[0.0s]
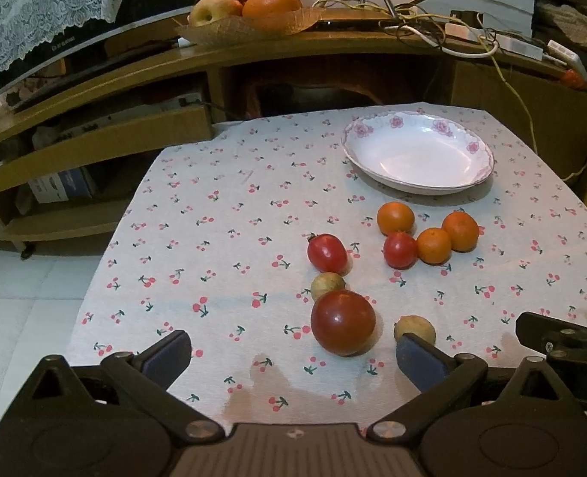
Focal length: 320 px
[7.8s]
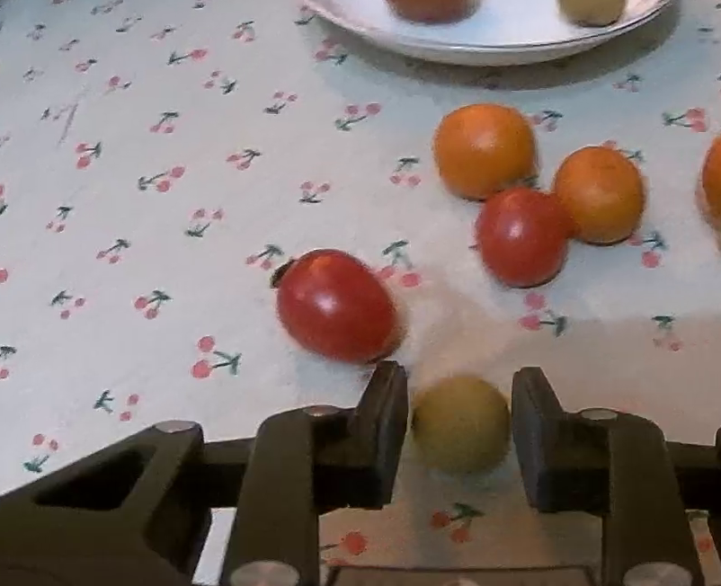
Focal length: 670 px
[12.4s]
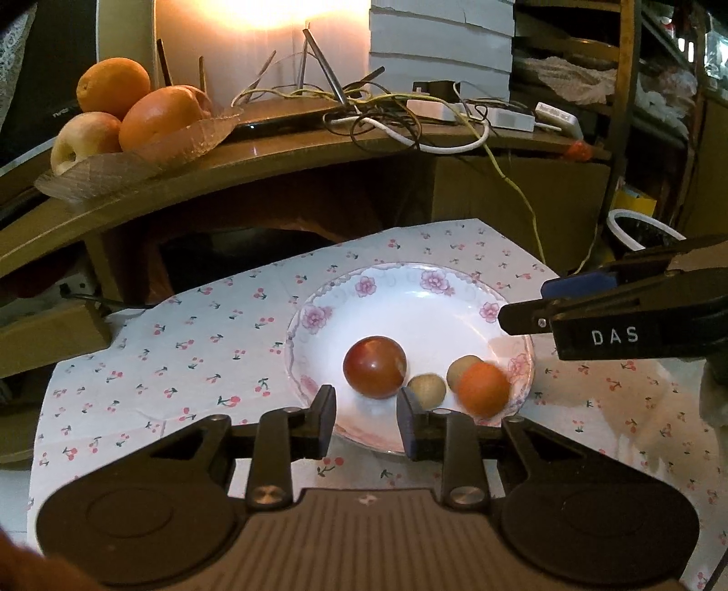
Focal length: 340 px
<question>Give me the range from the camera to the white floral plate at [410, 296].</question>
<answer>0.304 m</answer>
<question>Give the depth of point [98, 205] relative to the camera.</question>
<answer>0.224 m</answer>
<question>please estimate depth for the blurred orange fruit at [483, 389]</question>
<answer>0.192 m</answer>
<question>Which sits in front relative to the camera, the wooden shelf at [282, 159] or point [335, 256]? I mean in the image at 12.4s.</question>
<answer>the wooden shelf at [282, 159]</answer>
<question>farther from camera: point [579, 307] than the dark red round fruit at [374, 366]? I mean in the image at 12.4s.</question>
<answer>nope</answer>
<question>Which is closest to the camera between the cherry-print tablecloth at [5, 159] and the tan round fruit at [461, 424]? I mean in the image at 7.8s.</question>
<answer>the tan round fruit</answer>
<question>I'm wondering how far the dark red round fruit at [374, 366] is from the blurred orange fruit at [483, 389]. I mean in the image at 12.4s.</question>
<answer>0.070 m</answer>
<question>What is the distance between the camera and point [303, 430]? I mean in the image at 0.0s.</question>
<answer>0.058 m</answer>
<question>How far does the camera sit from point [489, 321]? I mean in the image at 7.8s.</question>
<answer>0.197 m</answer>
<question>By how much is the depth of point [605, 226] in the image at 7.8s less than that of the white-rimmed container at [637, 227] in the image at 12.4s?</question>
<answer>0.372 m</answer>
